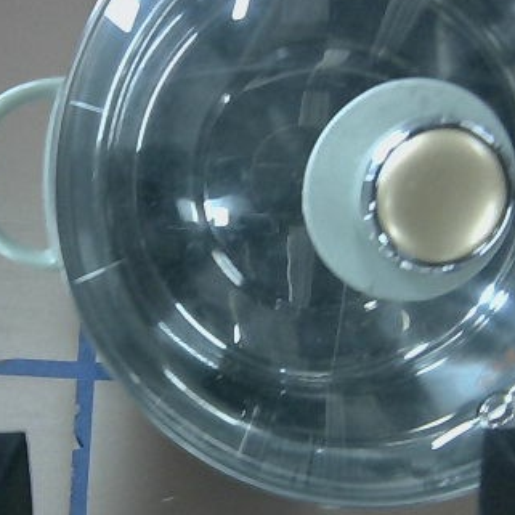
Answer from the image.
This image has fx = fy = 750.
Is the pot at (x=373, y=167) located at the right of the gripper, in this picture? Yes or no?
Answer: Yes.
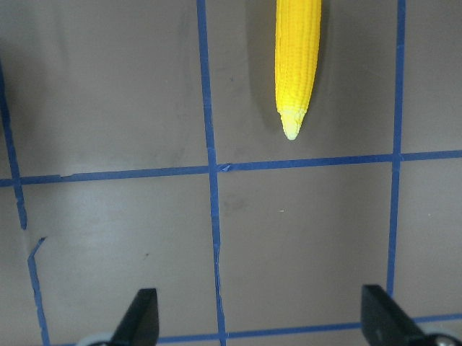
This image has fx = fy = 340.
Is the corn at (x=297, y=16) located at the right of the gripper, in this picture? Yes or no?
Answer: Yes.
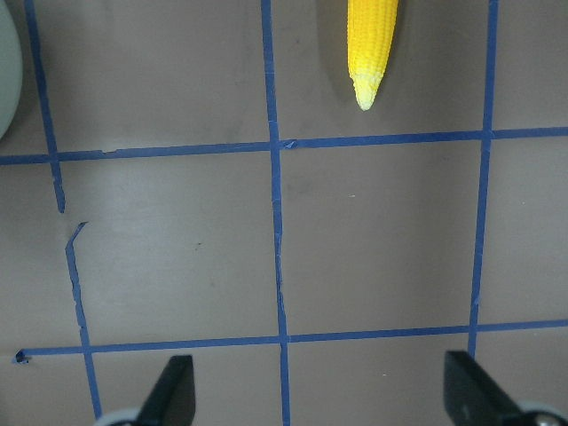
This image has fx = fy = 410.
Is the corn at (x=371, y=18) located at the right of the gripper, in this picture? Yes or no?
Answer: Yes.
